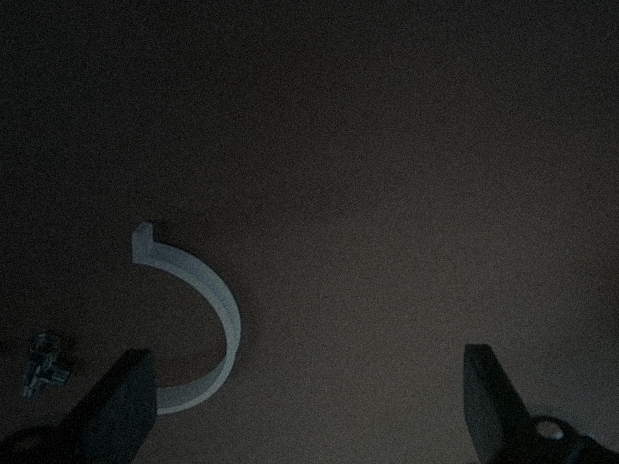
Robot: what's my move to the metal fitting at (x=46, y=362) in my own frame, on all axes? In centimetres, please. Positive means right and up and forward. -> (-24.7, -13.5, +26.9)
